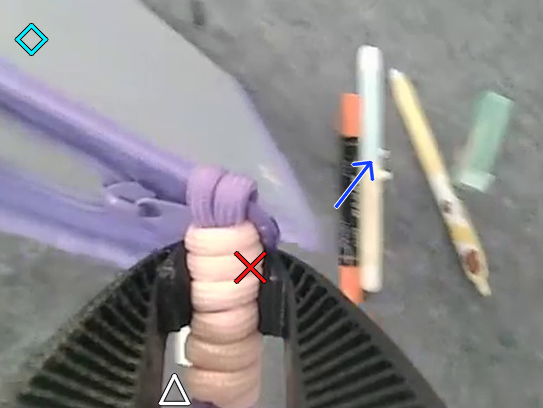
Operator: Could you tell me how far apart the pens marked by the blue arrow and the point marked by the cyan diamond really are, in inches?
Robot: ~7.8 in.
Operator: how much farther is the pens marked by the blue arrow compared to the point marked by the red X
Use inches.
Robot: ~7.7 in.
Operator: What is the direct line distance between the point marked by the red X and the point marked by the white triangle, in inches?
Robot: ~7.6 in.
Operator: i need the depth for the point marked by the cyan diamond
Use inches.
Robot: ~11.7 in.
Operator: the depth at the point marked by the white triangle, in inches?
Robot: ~11.8 in.
